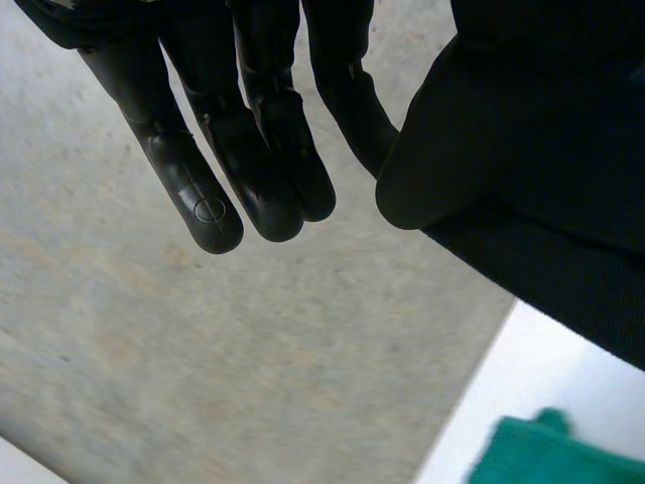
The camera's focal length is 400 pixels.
How much more depth does pixel (108, 146) have than the green cloth at (545, 454) in cm? Tell me briefly.

Around 28.1 cm, I think.

Pixel (544, 441) closer than pixel (412, 263)? (Y/N)

Y.

So is pixel (15, 257) further from the camera than 28 cm, would you say? (Y/N)

Y.

how far away is pixel (499, 309) from the camera in this shot
I need it in cm. Tell me briefly.

49.4 cm from the camera.

I'm wondering how far the green cloth at (545, 454) is from pixel (544, 441). I need it in cm. Tell me briefly.

Close to 1.1 cm.

Using depth, how far is pixel (499, 309) from pixel (323, 153) in cm? Tell me briefly.

Around 29.9 cm.

Checking: how far is pixel (15, 257) from pixel (226, 387) in cm? Tell me briefly.

approx 34.1 cm

